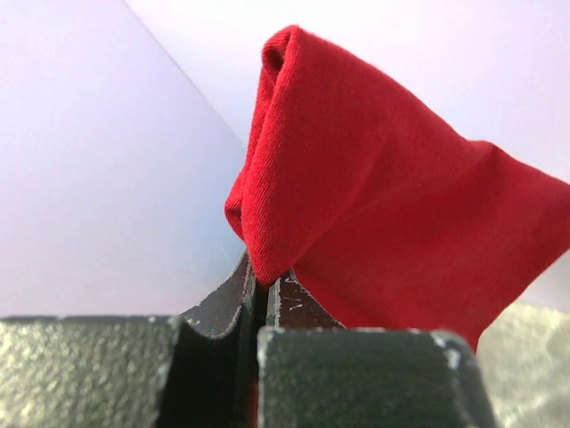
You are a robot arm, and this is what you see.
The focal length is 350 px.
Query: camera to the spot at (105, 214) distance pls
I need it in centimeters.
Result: 42.9 cm
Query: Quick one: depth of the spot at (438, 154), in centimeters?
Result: 14.3 cm
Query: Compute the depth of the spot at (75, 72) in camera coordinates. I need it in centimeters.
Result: 39.1 cm
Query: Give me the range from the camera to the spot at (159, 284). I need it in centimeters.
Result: 48.7 cm
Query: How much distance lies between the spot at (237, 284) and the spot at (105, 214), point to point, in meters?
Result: 0.388 m
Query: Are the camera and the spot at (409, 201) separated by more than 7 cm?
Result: yep
